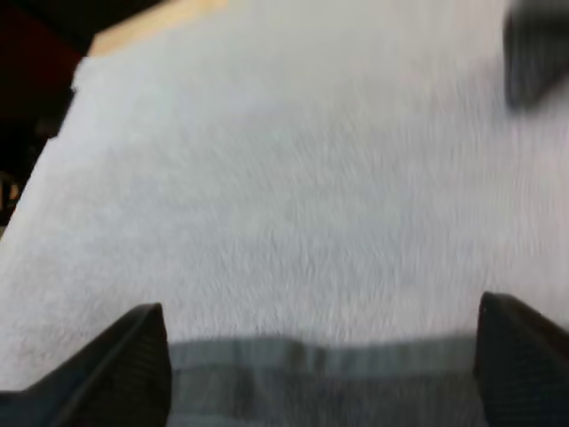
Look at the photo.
> From this vantage point, how far off is the surface at [249, 130]? I need it in centimeters. Reply in plain English.
41.6 cm.
> From where this photo was taken, how far away is the surface at [133, 202]? I need it in centimeters. Reply in plain English.
The camera is 47.5 cm from the surface at [133, 202].
> The surface at [234, 235] further away than the surface at [476, 76]? Yes or no?
Yes.
> Say how far the surface at [234, 235] is from the surface at [249, 130]. I need it in centimeters. Reply in plain English.
About 8.9 cm apart.
> the surface at [499, 147] or the surface at [228, 149] nearer to camera
Reply in plain English.
Pretty sure it's the surface at [499, 147].
